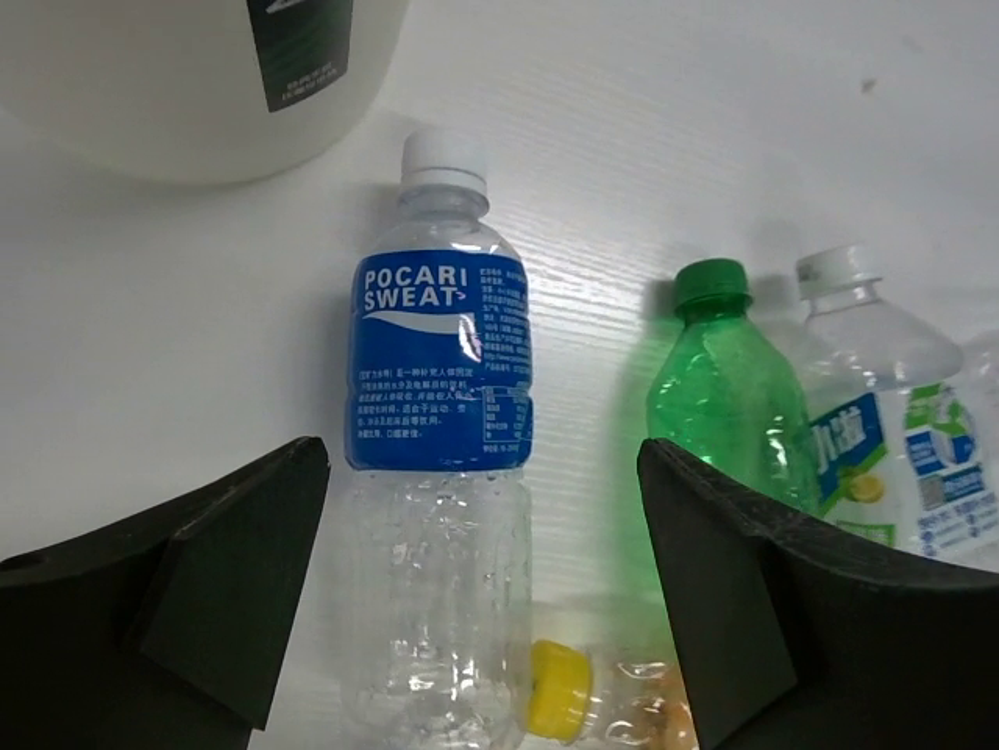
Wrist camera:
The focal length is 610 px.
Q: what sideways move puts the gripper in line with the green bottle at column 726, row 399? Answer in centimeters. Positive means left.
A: -9.2
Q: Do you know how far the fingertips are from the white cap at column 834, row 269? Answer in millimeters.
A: 187
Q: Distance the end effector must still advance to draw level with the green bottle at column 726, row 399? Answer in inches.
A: 2.5
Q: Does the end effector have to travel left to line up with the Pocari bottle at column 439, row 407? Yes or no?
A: Yes.
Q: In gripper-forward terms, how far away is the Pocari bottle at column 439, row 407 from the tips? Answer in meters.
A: 0.028
